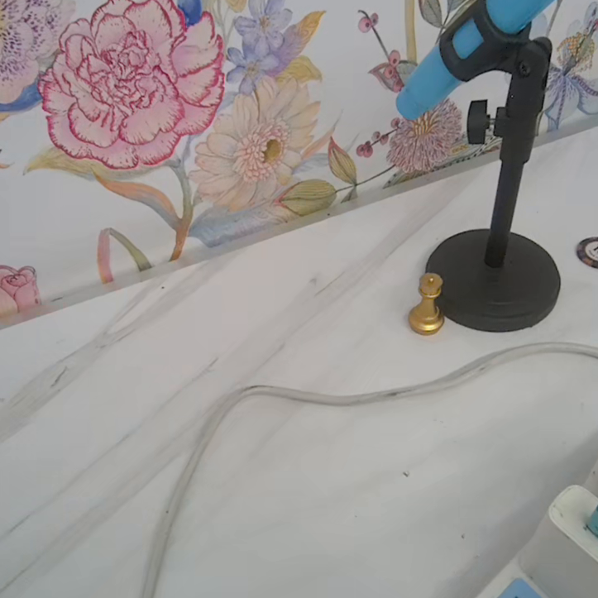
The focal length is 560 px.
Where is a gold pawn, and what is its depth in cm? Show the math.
Pixel: (425, 318)
Edge pixels: (421, 333), (440, 276)
Span in the image = sqrt((440 - 421)^2 + (333 - 276)^2) = 60 px
Real span ≈ 4.7 cm
Distance from the camera = focal length * real span / span in the image = 560 * 4.7 / 60 = 43.9 cm
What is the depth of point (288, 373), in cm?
44.8
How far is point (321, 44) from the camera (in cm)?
50.1
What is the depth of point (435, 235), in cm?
54.1
